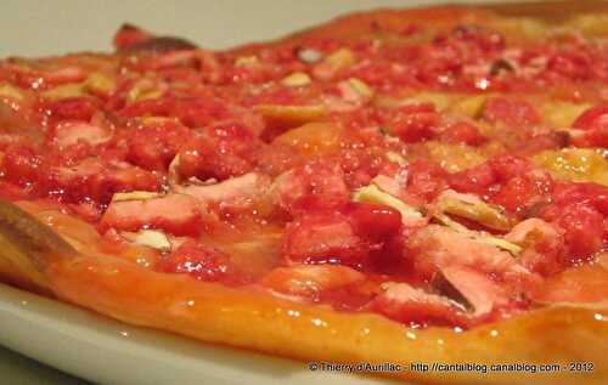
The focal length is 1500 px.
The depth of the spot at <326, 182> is 36.1 centimetres.
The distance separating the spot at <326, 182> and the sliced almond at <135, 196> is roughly 4.6 centimetres.
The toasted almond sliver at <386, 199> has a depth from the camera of 35.0 centimetres.
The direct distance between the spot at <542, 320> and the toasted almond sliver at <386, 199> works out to 6.6 centimetres.
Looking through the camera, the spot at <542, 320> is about 29.5 centimetres away.
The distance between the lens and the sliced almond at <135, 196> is 35.6 centimetres.
